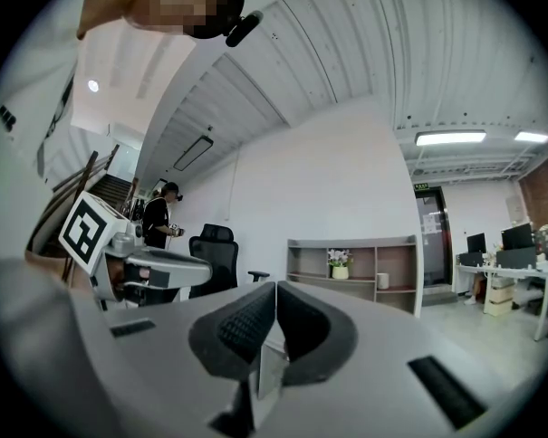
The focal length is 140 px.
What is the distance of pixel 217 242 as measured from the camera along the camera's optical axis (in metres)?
1.358

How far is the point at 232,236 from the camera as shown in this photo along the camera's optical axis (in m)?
1.417

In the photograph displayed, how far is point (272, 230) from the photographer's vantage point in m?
1.346

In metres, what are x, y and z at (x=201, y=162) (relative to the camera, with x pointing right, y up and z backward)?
(-1.542, 1.197, -2.590)

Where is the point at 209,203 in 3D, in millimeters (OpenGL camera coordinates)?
(-1089, 265, -2191)

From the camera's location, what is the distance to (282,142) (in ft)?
5.123

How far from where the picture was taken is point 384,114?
906 millimetres

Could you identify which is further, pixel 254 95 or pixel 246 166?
pixel 246 166

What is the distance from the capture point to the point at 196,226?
2.306 meters

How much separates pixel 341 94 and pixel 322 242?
167.9 centimetres

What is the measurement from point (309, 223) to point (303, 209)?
5.69 inches

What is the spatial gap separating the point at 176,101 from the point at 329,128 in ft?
6.214

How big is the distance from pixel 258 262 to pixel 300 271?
453 millimetres

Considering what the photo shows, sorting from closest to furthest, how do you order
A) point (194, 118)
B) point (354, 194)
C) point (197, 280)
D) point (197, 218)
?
point (197, 280) → point (354, 194) → point (194, 118) → point (197, 218)

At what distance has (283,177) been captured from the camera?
142.2 centimetres

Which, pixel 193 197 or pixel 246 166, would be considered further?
pixel 193 197

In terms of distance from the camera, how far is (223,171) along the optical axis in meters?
2.196

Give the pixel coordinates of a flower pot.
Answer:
(341, 270)
